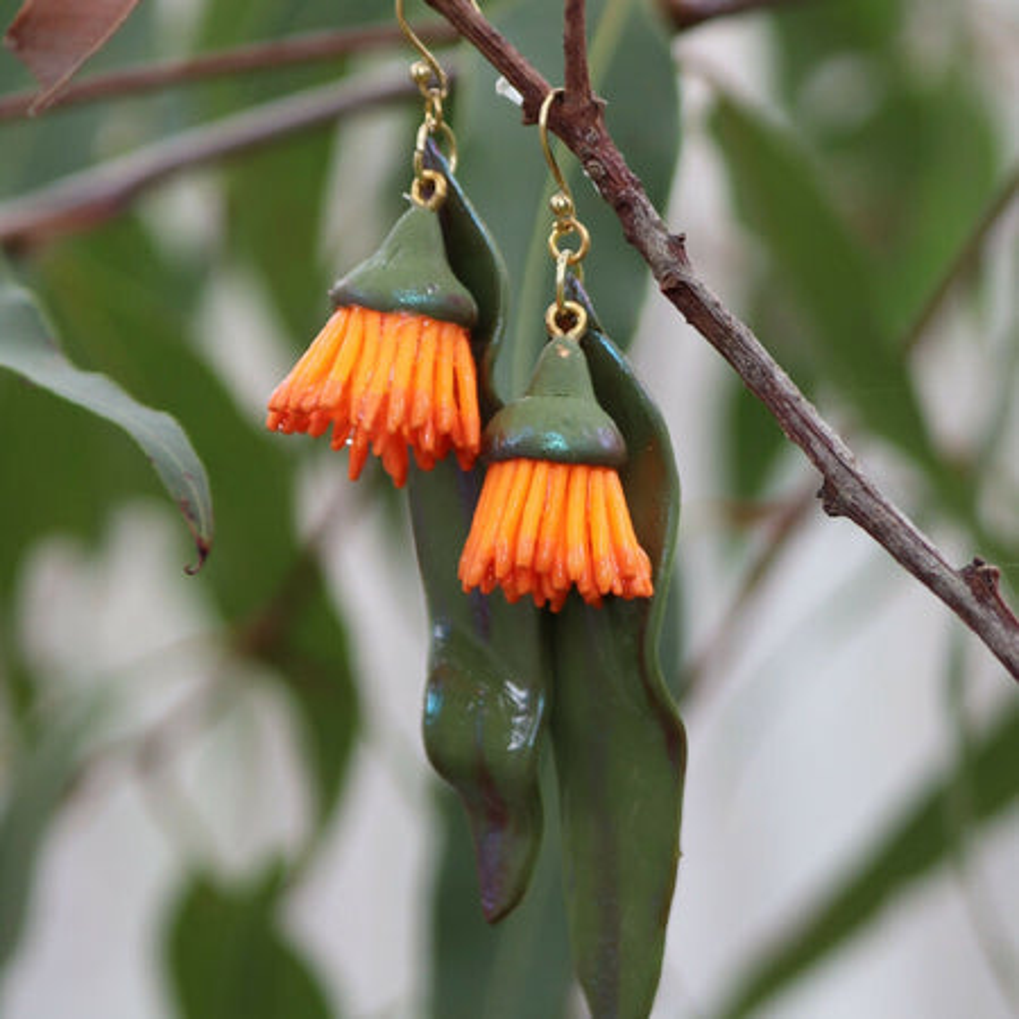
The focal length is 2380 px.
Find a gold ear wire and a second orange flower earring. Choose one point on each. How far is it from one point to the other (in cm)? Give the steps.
Gold ear wire: at (562, 229), depth ≈ 18.2 cm
Second orange flower earring: at (555, 467), depth ≈ 16.7 cm
Offset across the image ≈ 1.8 cm
Depth offset = 18.2 - 16.7 = 1.5 cm
Straight-line distance = √(offset across the image² + depth offset²) = √(1.8² + 1.5²) = 2.3 cm
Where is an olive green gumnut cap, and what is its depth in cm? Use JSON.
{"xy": [408, 275], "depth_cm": 17.0}
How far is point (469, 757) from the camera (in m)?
0.176
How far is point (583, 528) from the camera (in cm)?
16.6
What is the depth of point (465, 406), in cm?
17.0
